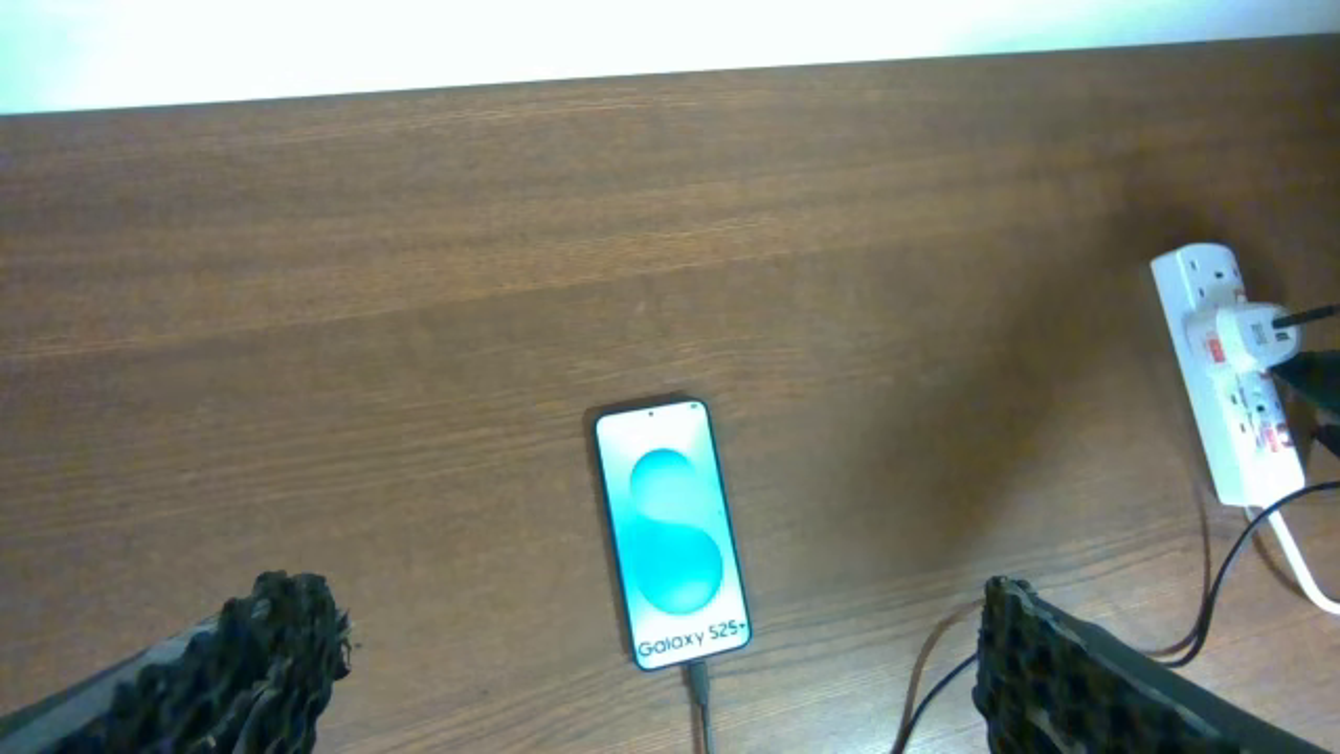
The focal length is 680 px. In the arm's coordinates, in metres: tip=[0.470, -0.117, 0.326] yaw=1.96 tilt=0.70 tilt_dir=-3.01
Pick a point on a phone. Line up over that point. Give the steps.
Phone: pixel (673, 530)
Where the gripper would land: (551, 550)
Gap right in the image ≈ 0.074 m
Gap up in the image ≈ 0.013 m
Image right, in the arm's axes = (cos(yaw), sin(yaw)) = (cos(1.96), sin(1.96)) = (-0.379, 0.925)
Image up, in the arm's axes = (-sin(yaw), cos(yaw)) = (-0.925, -0.379)
Move = gap right · image right + gap up · image up = 0.074 · (-0.379, 0.925) + 0.013 · (-0.925, -0.379) = (-0.040, 0.064) m
New position = tip + move = (0.470, -0.117) + (-0.040, 0.064) = (0.430, -0.053) m
Length of the move = √((-0.040)² + 0.064²) = 0.075 m
Lined up before the move (within 0.02 m)? 0.075 ≥ 0.02, so no
